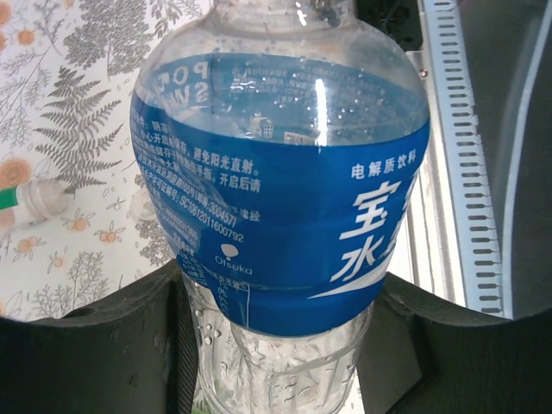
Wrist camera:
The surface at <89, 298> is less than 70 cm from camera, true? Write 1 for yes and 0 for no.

1

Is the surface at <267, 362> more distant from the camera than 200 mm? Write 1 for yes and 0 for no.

0

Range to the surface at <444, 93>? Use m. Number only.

0.363

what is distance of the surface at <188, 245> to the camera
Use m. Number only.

0.070

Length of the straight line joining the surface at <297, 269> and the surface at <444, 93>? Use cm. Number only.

37.6

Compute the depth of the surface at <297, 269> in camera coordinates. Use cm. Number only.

6.2

